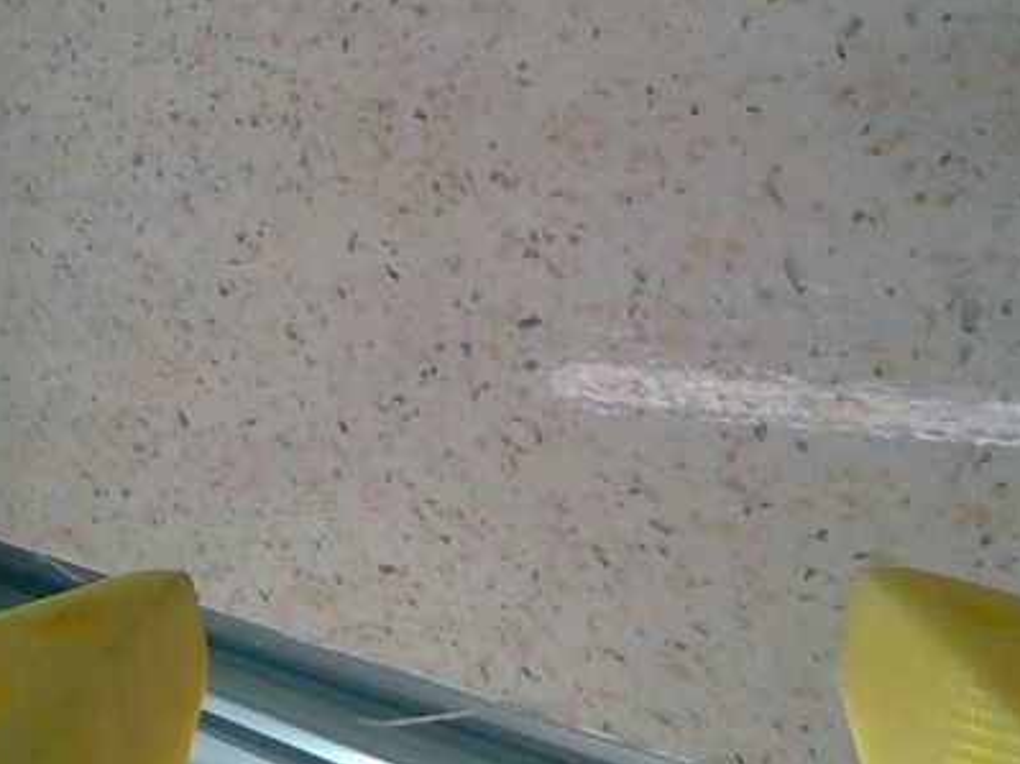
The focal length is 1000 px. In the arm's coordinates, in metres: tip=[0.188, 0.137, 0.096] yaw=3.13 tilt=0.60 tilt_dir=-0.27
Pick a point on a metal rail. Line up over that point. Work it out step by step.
Metal rail: pixel (451, 749)
Going straight down, the gripper lands at: (814, 316)
Offset right in the picture ≈ -0.083 m
Offset up in the picture ≈ -0.139 m
Picture right, in the arm's axes = (cos(yaw), sin(yaw)) = (cos(3.13), sin(3.13)) = (-1.000, 0.012)
Picture up, in the arm's axes = (-sin(yaw), cos(yaw)) = (-0.012, -1.000)
Move = offset right × picture right + offset up × picture up = -0.083 × (-1.000, 0.012) + (-0.139) × (-0.012, -1.000) = (0.085, 0.138) m
Goal = tip + move = (0.188, 0.137) + (0.085, 0.138) = (0.273, 0.275) m
Distance to move = √(0.085² + 0.138²) = 0.162 m
Lined up already (within 0.02 m)? 0.162 ≥ 0.02, so no
